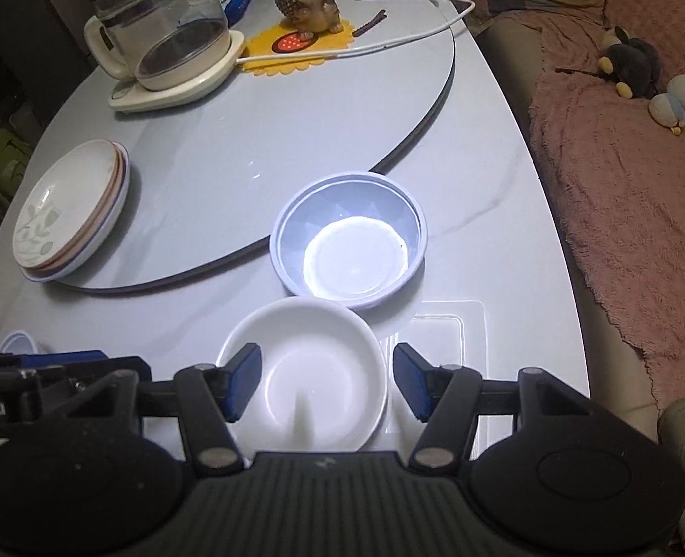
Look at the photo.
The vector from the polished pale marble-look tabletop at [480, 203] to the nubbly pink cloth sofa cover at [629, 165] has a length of thirty inches.
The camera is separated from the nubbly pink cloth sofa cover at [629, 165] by twenty-seven inches.
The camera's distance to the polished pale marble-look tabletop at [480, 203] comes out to twelve inches.
